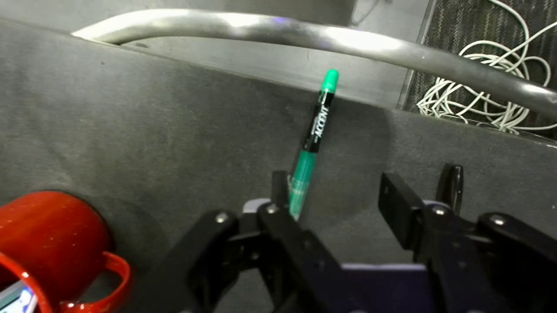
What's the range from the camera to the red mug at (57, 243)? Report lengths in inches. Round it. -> 8 in
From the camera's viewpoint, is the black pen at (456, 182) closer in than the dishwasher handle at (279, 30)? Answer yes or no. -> Yes
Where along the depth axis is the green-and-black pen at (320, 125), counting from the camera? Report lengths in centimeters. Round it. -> 22 cm
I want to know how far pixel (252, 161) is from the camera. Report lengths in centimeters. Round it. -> 23 cm
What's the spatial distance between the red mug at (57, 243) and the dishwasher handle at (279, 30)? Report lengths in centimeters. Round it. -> 23 cm
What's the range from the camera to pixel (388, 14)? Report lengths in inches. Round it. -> 40 in
